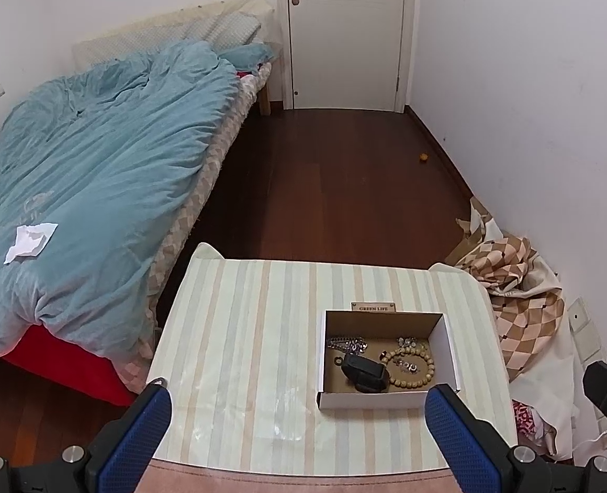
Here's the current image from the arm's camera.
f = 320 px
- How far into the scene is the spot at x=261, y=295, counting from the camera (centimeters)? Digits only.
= 53.5
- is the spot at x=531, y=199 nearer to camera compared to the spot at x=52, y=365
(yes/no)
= no
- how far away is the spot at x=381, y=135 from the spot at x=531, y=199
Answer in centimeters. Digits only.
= 123.5
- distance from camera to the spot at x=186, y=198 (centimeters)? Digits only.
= 68.1
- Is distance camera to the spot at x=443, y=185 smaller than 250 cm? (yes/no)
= yes
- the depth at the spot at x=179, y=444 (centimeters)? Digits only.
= 35.2
